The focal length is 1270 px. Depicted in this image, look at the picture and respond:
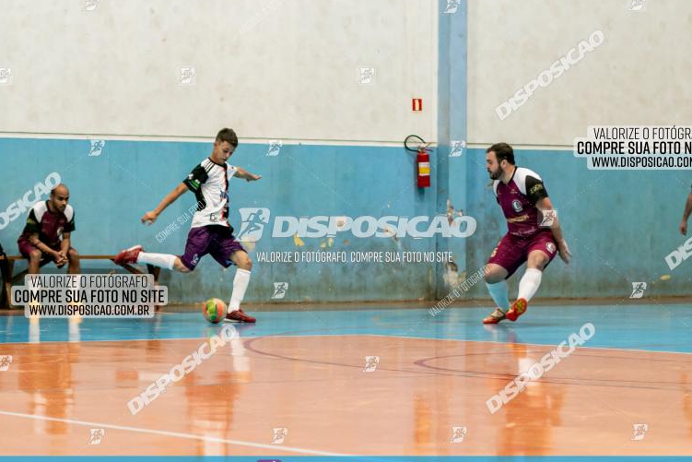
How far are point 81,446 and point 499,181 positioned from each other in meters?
10.2

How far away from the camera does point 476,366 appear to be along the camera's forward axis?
10.2m

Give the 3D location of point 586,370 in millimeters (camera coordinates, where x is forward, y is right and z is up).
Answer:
(9892, 1874, -1084)

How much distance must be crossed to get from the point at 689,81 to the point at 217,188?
37.8 ft

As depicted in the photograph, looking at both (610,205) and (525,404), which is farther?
(610,205)

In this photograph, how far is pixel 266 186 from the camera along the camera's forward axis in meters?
20.9

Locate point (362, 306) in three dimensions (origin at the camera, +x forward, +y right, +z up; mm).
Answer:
(20831, 271, -1236)

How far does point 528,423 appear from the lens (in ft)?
22.5

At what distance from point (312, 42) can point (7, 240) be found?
5.87 m

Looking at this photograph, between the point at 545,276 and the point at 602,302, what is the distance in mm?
1224

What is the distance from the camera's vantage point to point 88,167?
777 inches

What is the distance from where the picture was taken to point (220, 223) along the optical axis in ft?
51.5

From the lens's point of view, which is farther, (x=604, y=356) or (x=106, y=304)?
(x=106, y=304)

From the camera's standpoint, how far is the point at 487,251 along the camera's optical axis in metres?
22.3

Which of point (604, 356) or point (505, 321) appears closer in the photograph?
point (604, 356)

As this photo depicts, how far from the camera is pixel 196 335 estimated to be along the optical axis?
45.5ft

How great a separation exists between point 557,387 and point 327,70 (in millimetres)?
13189

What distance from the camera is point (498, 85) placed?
73.1ft

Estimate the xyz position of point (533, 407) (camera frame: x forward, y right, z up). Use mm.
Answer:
(7556, 1113, -1047)

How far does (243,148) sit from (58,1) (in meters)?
3.66

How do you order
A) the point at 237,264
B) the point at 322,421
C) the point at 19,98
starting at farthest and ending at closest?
the point at 19,98 > the point at 237,264 > the point at 322,421

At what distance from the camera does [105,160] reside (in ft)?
65.1

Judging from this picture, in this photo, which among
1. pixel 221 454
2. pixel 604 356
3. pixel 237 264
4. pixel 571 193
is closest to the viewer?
pixel 221 454
